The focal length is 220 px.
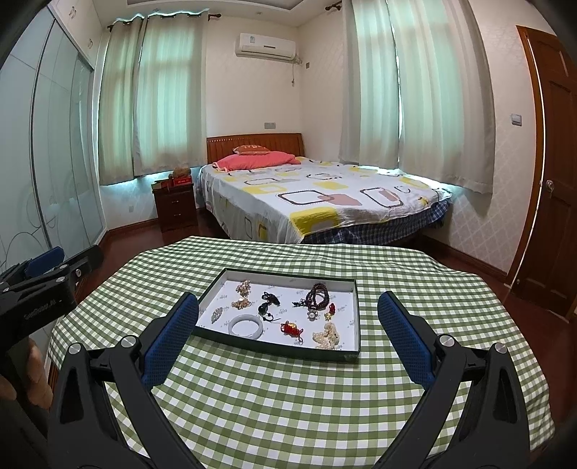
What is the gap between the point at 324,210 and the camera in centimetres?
88.3

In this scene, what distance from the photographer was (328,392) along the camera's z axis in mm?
276

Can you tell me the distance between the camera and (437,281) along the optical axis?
513 millimetres

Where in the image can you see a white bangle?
(246, 325)

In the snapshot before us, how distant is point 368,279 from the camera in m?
0.55

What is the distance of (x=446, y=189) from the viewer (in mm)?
1459

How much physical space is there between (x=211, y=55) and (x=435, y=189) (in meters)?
2.94

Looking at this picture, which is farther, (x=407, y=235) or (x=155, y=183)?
(x=155, y=183)

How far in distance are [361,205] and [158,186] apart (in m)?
2.00

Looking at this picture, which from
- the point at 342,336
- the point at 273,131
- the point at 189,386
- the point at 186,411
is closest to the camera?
the point at 186,411

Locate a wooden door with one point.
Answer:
[555, 180]

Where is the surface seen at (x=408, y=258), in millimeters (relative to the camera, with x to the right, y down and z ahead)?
(401, 87, 664)

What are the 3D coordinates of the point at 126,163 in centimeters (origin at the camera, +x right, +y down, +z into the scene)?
(-180.0, -77.0, 189.5)

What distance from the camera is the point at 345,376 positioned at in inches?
11.90

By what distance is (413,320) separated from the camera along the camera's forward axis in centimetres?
8.2

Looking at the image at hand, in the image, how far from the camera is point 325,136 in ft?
8.61

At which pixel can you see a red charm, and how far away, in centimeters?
(290, 328), 39.9 centimeters

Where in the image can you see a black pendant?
(265,307)

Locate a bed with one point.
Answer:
(317, 202)

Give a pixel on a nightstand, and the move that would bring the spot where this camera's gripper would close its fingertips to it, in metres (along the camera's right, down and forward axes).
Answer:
[175, 207], offset (-1.214, -0.302, 2.036)

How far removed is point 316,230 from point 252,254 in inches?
11.62

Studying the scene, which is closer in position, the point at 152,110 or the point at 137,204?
the point at 152,110

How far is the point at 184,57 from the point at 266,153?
1.67 m
